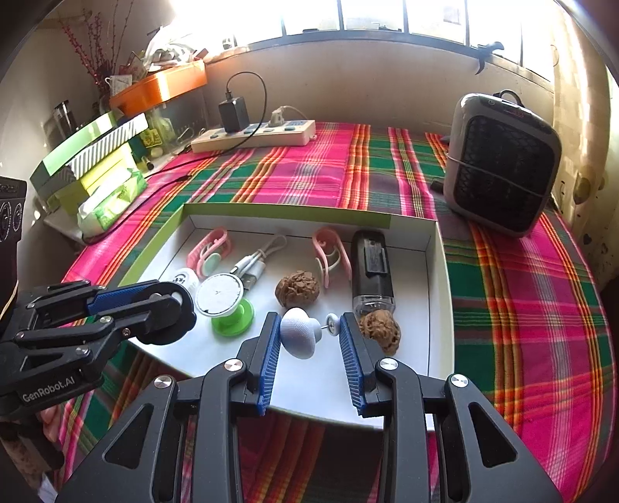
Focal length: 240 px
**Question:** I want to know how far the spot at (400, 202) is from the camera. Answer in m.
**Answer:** 0.240 metres, roughly.

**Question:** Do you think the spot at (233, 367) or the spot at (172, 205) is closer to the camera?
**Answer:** The spot at (233, 367) is closer to the camera.

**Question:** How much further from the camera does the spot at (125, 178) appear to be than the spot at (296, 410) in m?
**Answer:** 0.187 metres.

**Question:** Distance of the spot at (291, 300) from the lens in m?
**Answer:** It's about 0.152 metres away.

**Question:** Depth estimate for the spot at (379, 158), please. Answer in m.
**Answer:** Depth: 0.314 metres.

